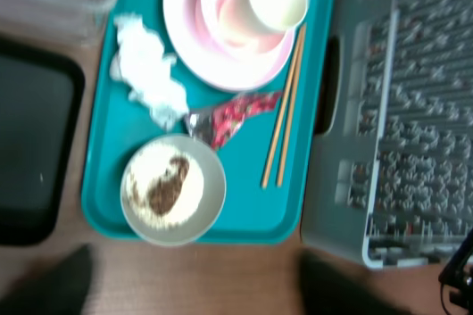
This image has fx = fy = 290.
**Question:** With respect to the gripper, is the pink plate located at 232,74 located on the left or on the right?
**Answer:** Right.

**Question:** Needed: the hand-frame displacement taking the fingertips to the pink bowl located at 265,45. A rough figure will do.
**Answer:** 3 inches to the right / 1 inch up / 12 inches forward.

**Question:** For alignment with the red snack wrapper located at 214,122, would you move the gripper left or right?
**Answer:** Right.

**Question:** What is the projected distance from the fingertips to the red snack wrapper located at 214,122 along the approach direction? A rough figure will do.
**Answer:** 10 inches.

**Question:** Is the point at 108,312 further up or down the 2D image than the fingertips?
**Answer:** The point at 108,312 is further down in the 2D image.

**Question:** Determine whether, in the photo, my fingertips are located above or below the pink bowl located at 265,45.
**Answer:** In the photo, the fingertips are below the pink bowl located at 265,45.

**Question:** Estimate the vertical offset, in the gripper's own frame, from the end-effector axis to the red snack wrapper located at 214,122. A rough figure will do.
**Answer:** The TCP, moving up or down in gripper coordinates to center on the red snack wrapper located at 214,122, needs to go 2 inches down.

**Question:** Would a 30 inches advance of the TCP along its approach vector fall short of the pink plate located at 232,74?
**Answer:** No.

